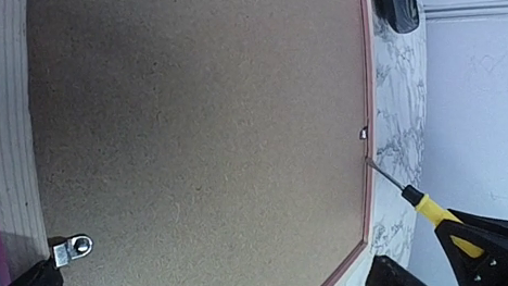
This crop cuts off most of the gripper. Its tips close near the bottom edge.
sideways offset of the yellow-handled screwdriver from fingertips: Right 19 centimeters.
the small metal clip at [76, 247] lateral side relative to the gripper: Left.
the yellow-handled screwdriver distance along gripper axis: 15 centimeters.
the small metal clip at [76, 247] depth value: 11 centimeters.
